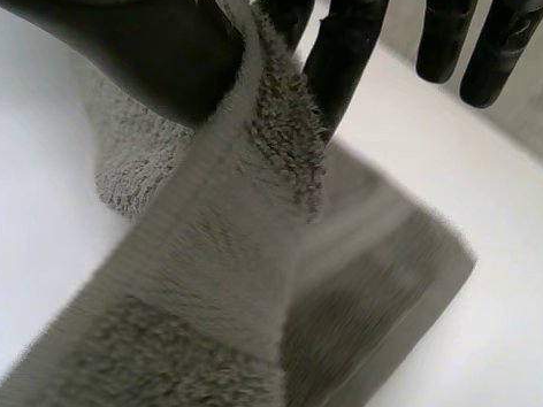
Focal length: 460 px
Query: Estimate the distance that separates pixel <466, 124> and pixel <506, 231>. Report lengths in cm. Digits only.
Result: 22.2
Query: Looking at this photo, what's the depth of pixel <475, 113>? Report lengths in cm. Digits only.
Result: 65.8
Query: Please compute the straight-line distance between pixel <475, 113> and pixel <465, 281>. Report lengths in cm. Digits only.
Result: 38.8
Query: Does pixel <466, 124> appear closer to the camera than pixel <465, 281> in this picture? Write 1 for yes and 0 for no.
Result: 0
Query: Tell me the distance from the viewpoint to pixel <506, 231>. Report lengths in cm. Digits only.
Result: 45.1
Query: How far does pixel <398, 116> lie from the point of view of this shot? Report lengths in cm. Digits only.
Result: 57.1
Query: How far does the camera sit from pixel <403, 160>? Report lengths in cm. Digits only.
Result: 49.7
